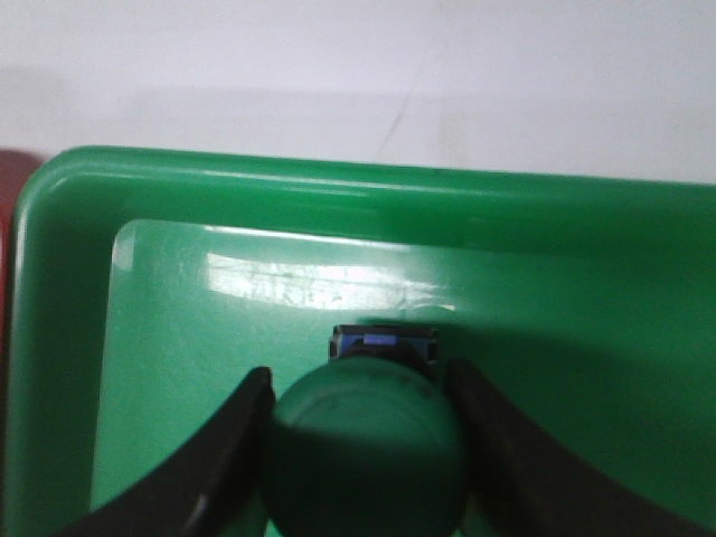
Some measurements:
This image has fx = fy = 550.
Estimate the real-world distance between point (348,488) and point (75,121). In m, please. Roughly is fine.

Somewhere around 0.17 meters.

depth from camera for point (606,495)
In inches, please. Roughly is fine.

3 inches.

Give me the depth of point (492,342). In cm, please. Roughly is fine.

17 centimeters from the camera.

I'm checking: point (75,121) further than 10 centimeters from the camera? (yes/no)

Yes.

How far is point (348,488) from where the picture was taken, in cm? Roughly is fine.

The camera is 10 centimeters from point (348,488).

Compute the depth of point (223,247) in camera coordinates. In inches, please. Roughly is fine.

Maybe 7 inches.

